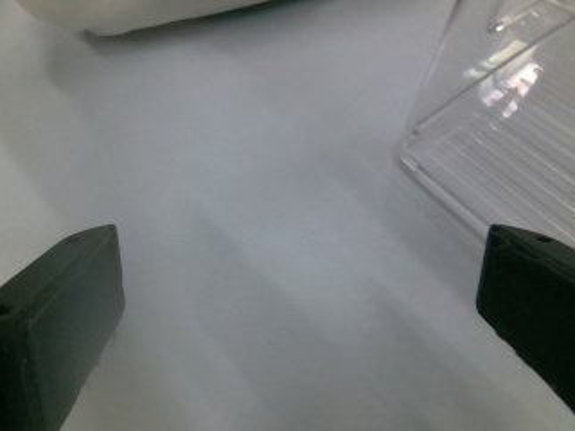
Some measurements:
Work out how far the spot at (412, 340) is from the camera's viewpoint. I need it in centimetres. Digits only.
12.6
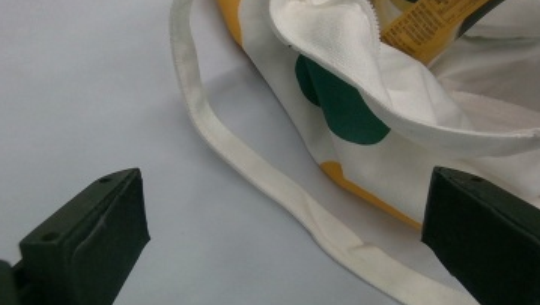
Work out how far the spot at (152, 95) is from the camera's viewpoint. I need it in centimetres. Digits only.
22.2
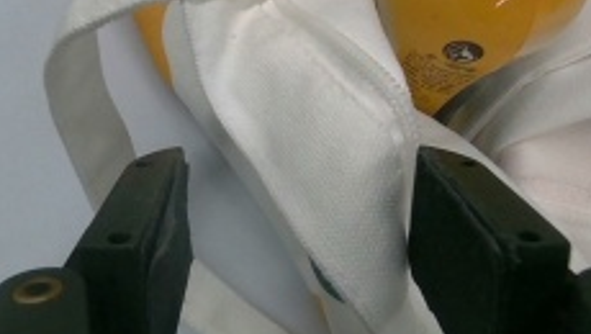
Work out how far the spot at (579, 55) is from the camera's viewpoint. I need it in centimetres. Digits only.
21.4
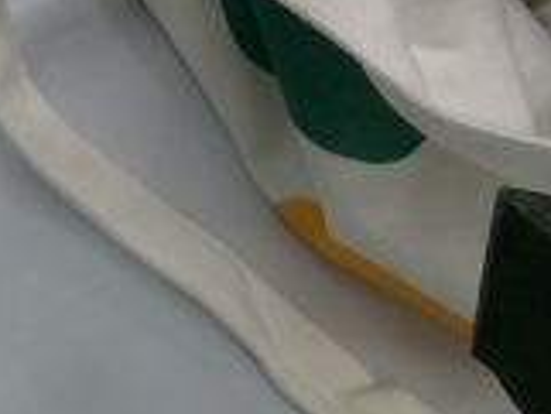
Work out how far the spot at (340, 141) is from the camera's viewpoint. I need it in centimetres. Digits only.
19.9
